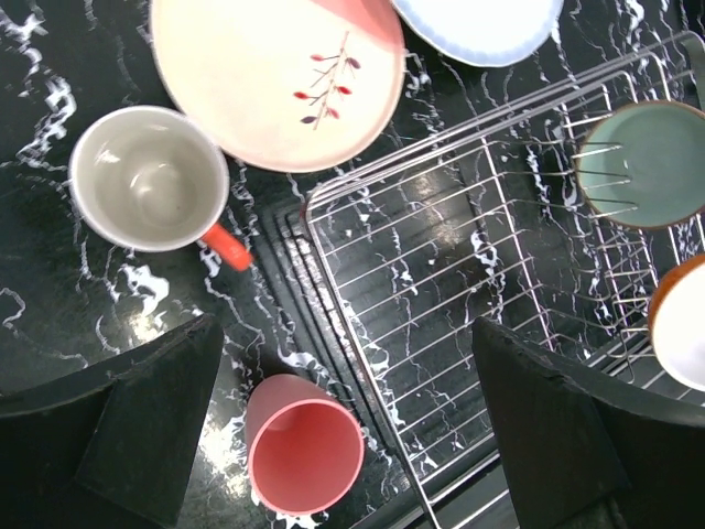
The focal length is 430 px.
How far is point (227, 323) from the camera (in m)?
0.360
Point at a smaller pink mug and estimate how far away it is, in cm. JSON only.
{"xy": [302, 457], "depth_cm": 33.4}
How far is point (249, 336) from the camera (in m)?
0.367
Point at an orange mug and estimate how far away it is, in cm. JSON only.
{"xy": [149, 176], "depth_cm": 32.6}
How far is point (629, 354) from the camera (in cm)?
52.2
